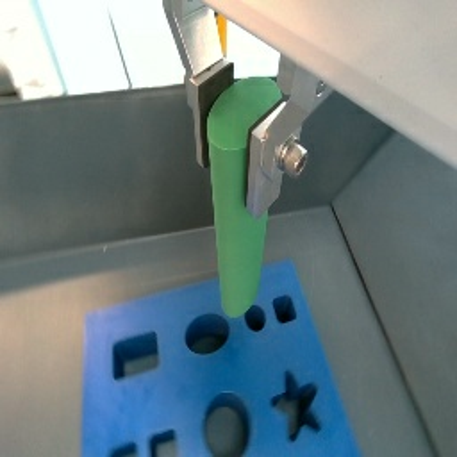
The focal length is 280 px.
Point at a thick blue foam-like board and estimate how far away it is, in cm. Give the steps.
Position in the image: (175, 388)
Opposite edges: (84, 358), (324, 358)
Apparent size = 324 - 84 = 240 px
True size: about 23.2 cm
Depth = focal length * true size / apparent size = 280 * 23.2 / 240 = 27.1 cm
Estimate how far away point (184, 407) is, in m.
0.248
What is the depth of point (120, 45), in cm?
45.2
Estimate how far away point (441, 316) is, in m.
0.303
